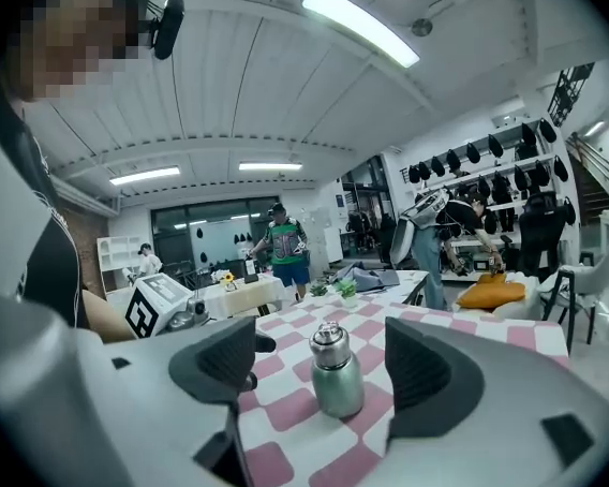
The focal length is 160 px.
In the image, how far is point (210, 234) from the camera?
394.1cm

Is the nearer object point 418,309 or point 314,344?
point 314,344

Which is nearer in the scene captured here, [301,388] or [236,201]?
[301,388]

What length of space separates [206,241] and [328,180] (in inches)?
147.58

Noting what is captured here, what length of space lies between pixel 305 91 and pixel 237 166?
2107 millimetres

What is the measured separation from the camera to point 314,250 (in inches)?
169.42

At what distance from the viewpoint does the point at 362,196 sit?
531.4cm

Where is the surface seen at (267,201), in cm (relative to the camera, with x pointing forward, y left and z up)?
(466.2, 110.0, 124.6)

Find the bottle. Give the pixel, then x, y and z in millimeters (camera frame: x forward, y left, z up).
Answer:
(338, 371), at (171, -40, -162)

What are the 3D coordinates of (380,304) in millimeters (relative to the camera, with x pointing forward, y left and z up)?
(498, -254, -208)

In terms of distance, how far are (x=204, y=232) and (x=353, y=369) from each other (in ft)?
15.012

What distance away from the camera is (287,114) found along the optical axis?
1908 millimetres

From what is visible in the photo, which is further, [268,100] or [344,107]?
[344,107]

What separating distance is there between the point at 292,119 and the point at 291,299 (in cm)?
241.9

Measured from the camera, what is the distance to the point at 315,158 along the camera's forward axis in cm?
333.6

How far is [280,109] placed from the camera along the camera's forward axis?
1801mm

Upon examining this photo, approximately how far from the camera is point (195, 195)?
3628mm

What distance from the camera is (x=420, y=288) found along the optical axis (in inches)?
34.30
